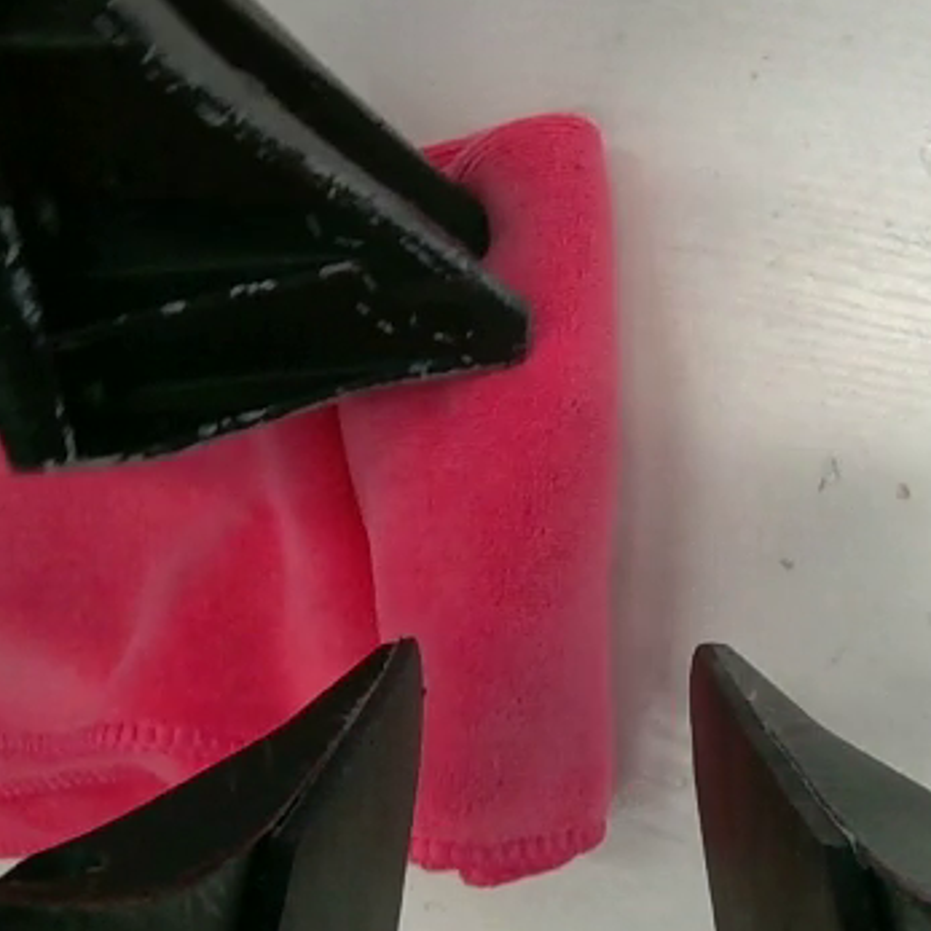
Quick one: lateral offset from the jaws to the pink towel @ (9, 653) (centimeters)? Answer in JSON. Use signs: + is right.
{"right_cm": -13.0}
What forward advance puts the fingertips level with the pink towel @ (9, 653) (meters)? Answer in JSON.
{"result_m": 0.056}
